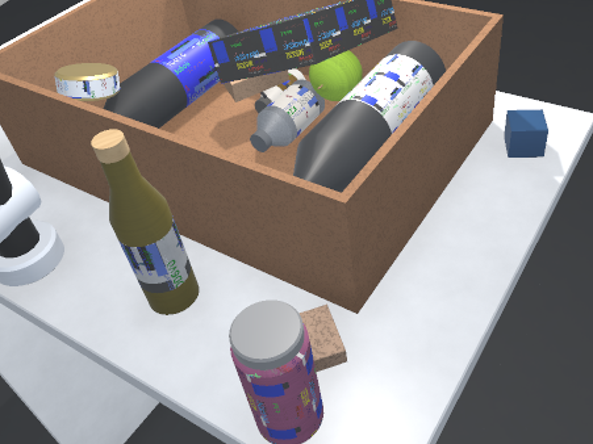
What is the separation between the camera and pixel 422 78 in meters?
0.774

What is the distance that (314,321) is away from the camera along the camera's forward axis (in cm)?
65.7

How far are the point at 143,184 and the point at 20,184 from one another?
0.687 ft

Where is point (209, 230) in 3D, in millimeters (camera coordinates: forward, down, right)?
(756, 10, -105)

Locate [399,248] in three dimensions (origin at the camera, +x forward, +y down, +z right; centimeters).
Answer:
(72.9, 3.2, 12.3)

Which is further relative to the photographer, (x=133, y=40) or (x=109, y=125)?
(x=133, y=40)

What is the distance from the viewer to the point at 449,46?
84.4 cm

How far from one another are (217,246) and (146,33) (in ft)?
1.610

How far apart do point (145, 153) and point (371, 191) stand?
0.280m

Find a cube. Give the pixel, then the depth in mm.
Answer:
[526,133], 798 mm

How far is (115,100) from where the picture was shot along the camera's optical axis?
36.03 inches

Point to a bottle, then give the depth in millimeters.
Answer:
(171,79), 949 millimeters

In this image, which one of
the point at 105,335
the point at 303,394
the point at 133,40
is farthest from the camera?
the point at 133,40

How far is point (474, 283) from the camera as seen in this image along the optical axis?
690mm

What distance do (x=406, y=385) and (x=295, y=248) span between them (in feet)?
0.600

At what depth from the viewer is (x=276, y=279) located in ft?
2.413

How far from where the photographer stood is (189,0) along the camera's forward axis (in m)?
1.095

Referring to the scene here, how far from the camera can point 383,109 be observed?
2.373ft

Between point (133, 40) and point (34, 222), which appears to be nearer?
point (34, 222)

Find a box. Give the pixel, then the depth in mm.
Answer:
[324, 338], 640 mm
